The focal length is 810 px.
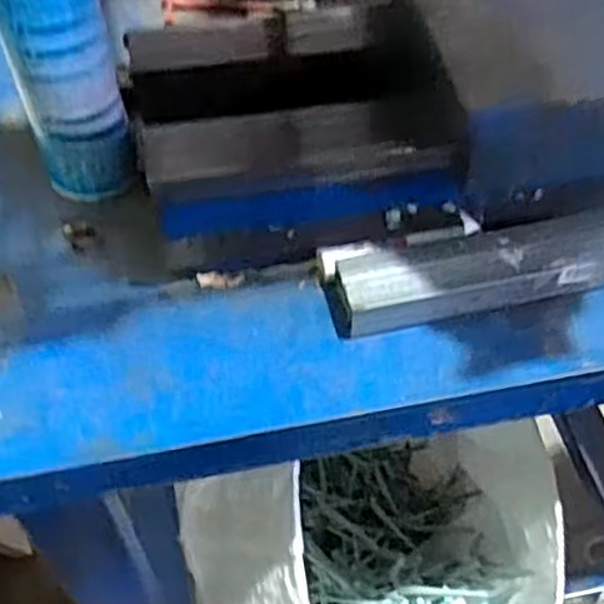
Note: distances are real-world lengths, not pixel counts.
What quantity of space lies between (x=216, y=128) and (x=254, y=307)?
11.8 centimetres

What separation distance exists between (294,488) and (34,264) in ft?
0.812

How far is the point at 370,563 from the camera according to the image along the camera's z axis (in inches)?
32.54

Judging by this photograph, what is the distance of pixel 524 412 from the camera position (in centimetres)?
51.3

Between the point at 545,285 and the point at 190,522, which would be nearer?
the point at 545,285

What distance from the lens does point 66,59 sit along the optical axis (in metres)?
0.554

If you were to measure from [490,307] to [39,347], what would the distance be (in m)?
0.293

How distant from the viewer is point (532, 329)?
20.76 inches

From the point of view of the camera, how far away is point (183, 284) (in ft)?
1.852

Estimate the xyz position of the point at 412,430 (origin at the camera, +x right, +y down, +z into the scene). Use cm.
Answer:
(7.1, 8.3, 50.8)

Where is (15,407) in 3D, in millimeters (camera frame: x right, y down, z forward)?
(-171, 65, 500)

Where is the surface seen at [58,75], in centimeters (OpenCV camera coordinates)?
(-15.2, -13.9, 55.8)

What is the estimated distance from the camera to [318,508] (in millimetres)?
898

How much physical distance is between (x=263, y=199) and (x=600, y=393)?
262 mm

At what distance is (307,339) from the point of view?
1.734ft

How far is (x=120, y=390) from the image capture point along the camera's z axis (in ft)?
1.662

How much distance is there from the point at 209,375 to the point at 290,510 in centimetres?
16.9

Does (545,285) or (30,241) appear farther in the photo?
(30,241)

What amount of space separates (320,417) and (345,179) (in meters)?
0.184

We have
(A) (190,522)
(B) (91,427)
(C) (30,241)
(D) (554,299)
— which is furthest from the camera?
(A) (190,522)

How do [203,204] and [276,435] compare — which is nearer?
[276,435]

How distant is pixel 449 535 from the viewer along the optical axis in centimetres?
89.8

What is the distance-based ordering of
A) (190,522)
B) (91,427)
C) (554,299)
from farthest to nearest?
(190,522) → (554,299) → (91,427)
